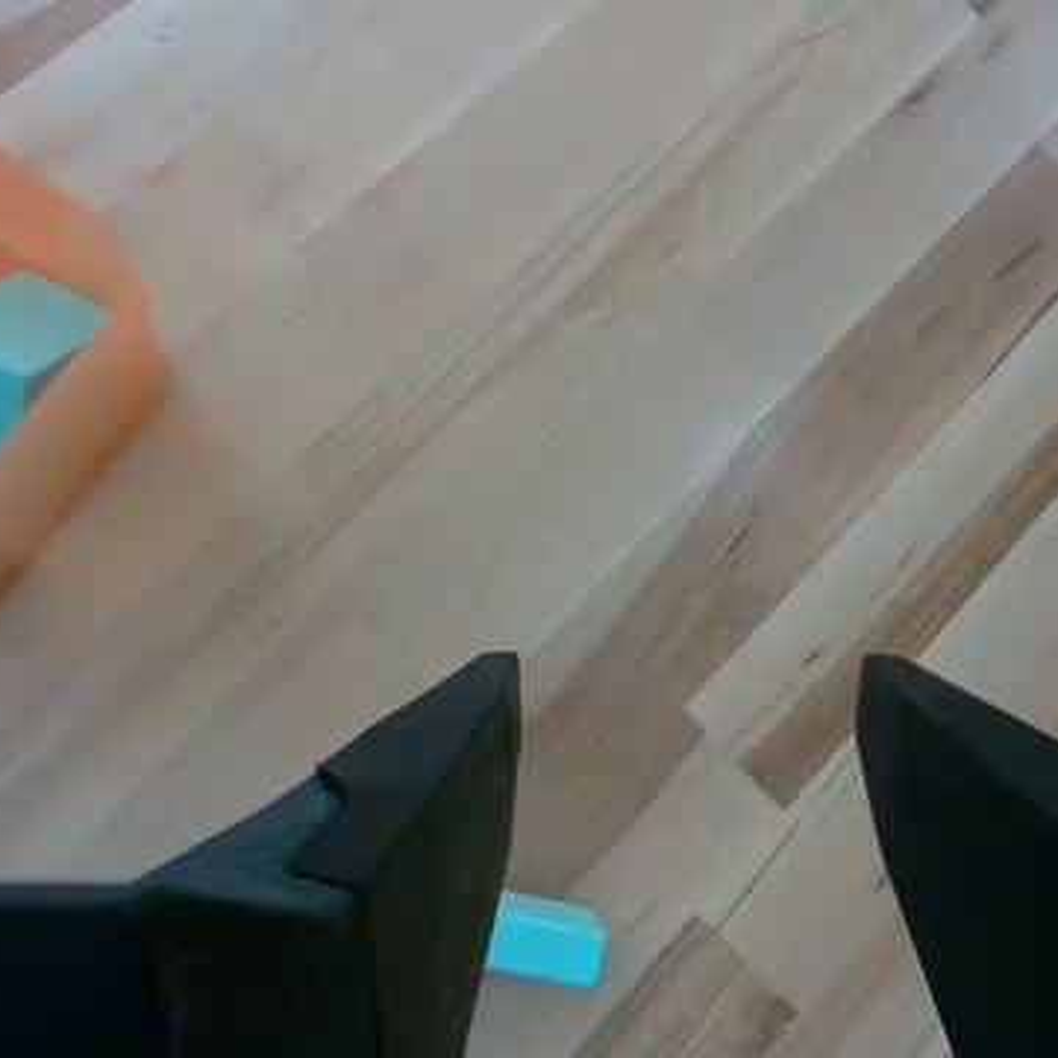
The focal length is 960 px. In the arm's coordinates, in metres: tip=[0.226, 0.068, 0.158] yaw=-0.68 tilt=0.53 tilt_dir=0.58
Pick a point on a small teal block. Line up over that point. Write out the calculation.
Small teal block: at (545, 941)
Spot straight below the gripper: (550, 691)
Error right in the image ≈ -0.004 m
Error up in the image ≈ -0.064 m
Image right, in the arm's axes = (cos(yaw), sin(yaw)) = (cos(-0.68), sin(-0.68)) = (0.778, -0.629)
Image up, in the arm's axes = (-sin(yaw), cos(yaw)) = (0.629, 0.778)
Move = error right × image right + error up × image up = -0.004 × (0.778, -0.629) + (-0.064) × (0.629, 0.778) = (-0.043, -0.047) m
New position = tip + move = (0.226, 0.068) + (-0.043, -0.047) = (0.183, 0.021) m
Distance to move = √((-0.043)² + (-0.047)²) = 0.064 m
Lined up already (within 0.02 m)? 0.064 ≥ 0.02, so no
